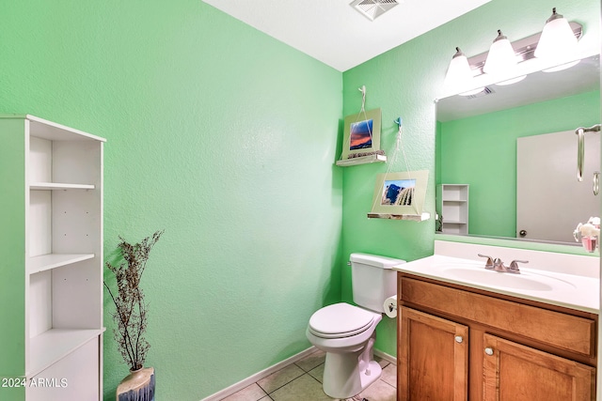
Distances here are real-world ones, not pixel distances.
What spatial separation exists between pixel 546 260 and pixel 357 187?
125 cm

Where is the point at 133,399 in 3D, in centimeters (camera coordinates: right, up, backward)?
(-73, -87, -110)

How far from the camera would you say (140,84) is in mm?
1304

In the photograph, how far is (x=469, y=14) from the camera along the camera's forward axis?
156 centimetres

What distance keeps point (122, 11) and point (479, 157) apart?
2.14 metres

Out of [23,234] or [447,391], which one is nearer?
[23,234]

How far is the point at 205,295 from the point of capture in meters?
1.51

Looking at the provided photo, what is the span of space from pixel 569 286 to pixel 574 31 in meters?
1.22

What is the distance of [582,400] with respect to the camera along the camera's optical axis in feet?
2.86

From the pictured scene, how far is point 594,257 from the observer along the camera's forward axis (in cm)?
117

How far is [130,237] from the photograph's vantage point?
127 cm

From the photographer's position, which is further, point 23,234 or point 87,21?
point 87,21

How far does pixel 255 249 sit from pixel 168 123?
3.07 ft

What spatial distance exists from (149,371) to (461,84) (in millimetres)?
2361

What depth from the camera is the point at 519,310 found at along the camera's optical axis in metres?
1.01

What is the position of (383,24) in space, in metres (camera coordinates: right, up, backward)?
(0.55, 1.17, -1.67)

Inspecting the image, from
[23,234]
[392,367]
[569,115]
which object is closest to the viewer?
[23,234]

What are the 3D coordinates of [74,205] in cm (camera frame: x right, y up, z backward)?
(-98, -2, -109)

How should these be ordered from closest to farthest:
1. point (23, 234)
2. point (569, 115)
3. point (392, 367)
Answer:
point (23, 234) < point (569, 115) < point (392, 367)

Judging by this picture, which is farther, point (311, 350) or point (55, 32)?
point (311, 350)

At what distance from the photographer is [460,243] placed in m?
1.60

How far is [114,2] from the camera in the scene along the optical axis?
1227 mm

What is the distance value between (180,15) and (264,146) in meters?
0.87
